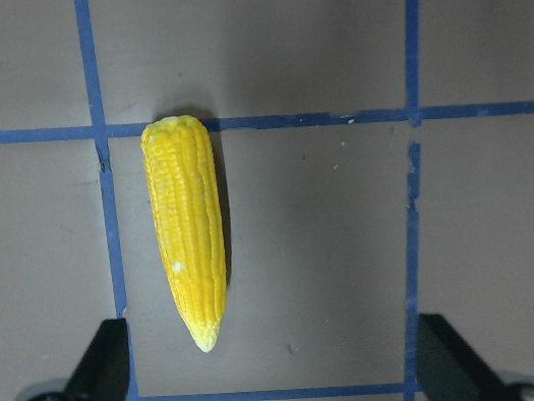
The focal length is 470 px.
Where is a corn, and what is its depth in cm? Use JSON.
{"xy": [185, 229], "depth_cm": 33.5}
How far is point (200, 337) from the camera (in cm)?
36.7
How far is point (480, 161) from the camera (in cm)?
36.9
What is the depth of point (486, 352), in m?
0.407
